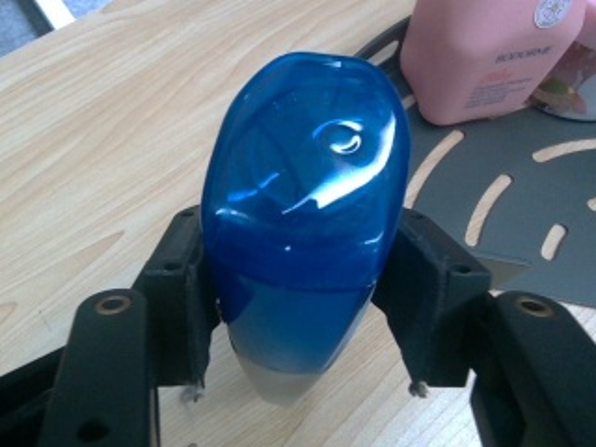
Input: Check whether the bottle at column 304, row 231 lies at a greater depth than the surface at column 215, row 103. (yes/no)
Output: no
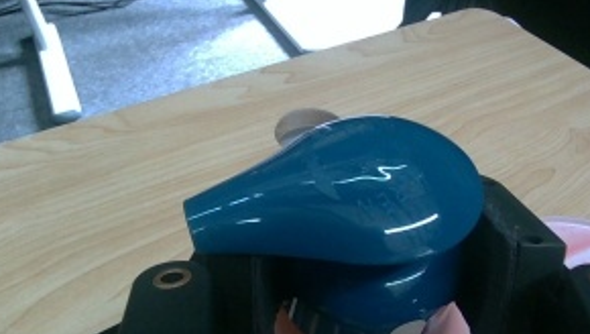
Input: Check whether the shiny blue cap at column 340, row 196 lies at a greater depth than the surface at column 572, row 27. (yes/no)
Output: no
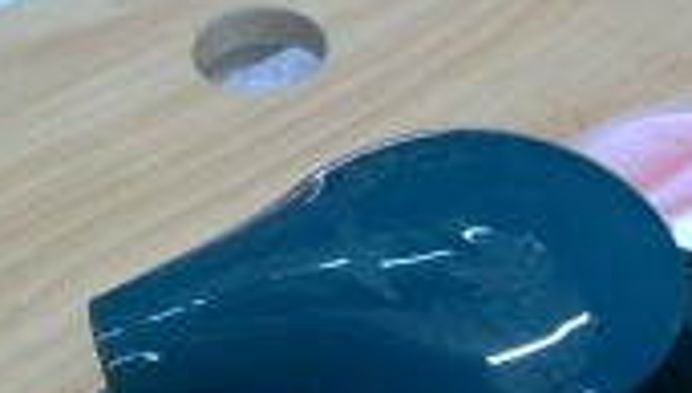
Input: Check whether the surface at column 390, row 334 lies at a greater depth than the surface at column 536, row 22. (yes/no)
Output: no
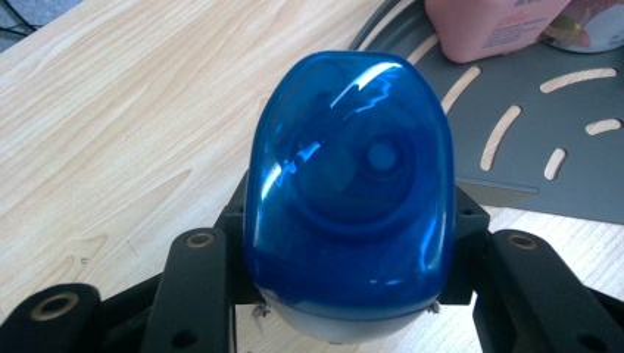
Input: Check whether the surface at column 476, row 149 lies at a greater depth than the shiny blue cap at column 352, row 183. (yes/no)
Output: yes
